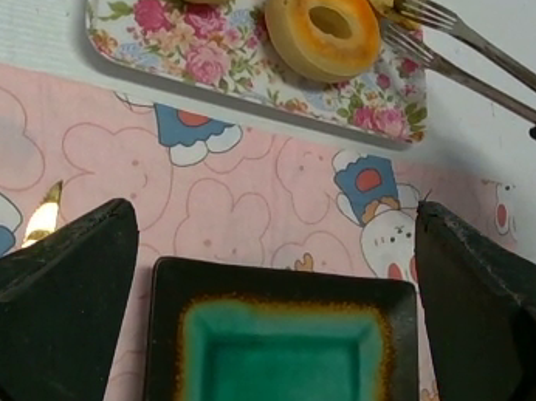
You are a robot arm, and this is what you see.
the green plate seen at 160,389 left-right relation to gripper - left
forward reach from the fingertips to the green plate seen at 160,389 - 24 millimetres
